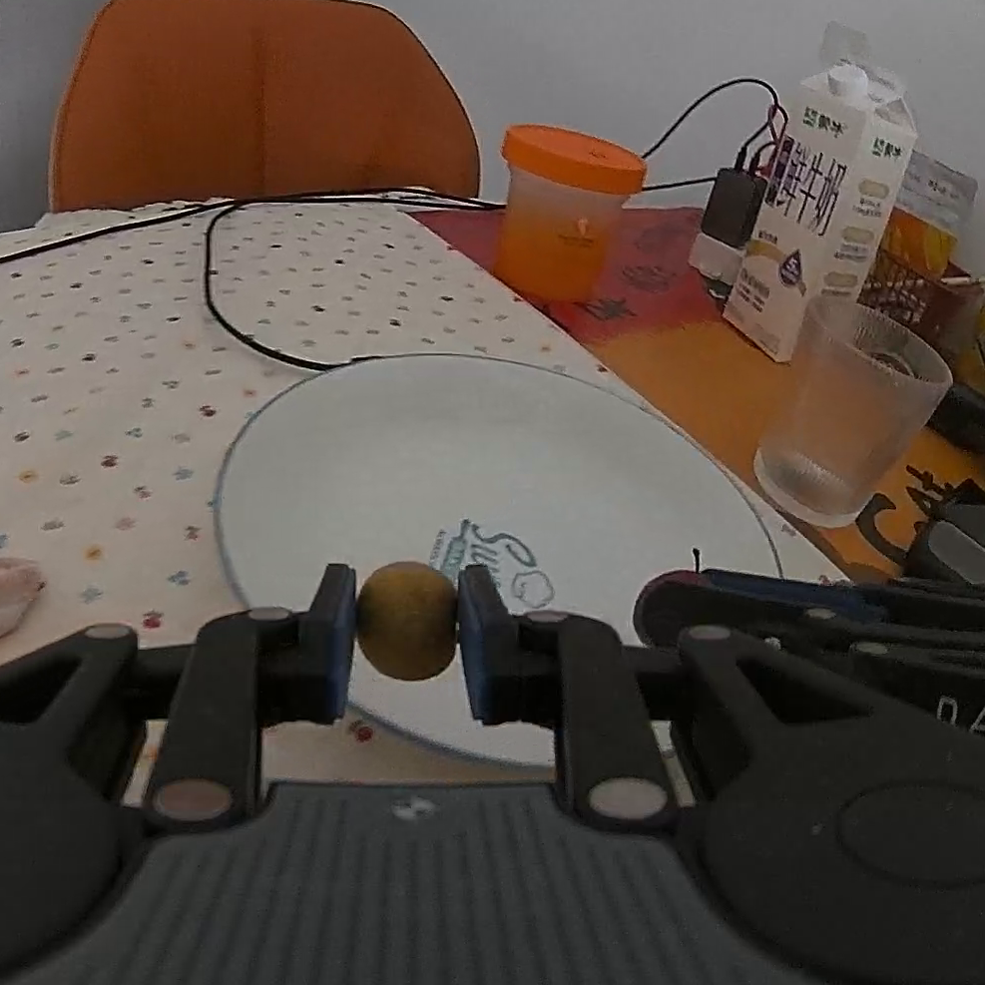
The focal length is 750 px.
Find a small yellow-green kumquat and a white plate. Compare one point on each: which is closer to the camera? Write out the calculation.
Small yellow-green kumquat: pixel (408, 621), depth ≈ 13.2 cm
White plate: pixel (481, 439), depth ≈ 32.6 cm
Comparison: 13.2 < 32.6
Closer: small yellow-green kumquat
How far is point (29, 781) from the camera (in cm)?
5.7
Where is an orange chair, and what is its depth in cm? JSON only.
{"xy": [261, 100], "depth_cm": 74.9}
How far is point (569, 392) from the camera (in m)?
0.336
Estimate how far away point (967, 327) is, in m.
0.549
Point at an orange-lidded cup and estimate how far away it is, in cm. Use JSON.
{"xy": [566, 210], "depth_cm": 47.7}
